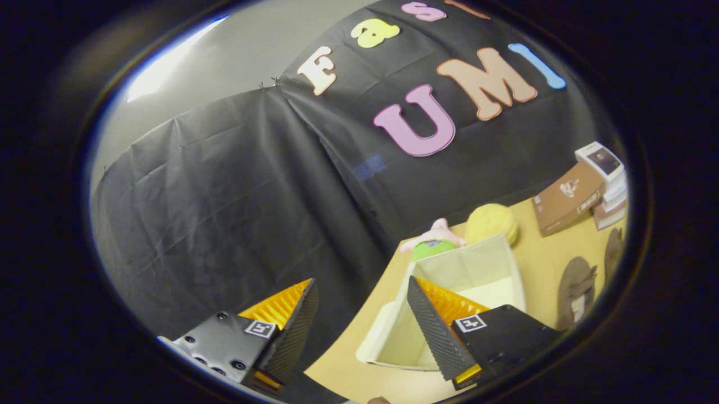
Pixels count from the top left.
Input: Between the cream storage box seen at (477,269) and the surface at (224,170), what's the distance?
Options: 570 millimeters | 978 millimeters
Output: 978 millimeters
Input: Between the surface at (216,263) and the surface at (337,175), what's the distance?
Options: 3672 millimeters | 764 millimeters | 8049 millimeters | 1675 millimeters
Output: 764 millimeters
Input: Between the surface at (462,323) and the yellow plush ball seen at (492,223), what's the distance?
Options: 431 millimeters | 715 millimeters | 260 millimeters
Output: 431 millimeters
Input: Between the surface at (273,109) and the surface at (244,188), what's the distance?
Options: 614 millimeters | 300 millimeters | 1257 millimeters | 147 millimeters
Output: 614 millimeters
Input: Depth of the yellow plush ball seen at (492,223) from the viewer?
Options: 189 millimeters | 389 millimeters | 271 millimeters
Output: 389 millimeters
